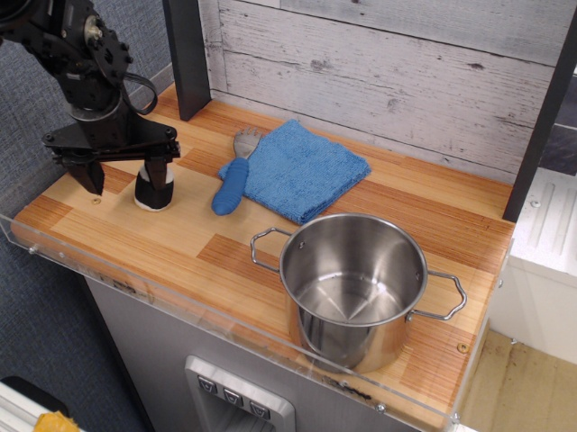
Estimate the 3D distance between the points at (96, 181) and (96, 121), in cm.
10.5
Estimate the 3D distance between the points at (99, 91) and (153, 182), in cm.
11.3
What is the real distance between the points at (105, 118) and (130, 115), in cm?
5.7
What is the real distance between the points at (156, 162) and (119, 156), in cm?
3.2
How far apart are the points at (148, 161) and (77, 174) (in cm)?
6.0
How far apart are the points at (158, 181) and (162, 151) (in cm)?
3.1
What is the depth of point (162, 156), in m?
0.448
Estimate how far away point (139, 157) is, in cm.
45.1
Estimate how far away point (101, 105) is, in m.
0.381
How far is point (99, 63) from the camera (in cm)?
34.5
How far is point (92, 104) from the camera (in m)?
0.382
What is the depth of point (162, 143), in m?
0.433
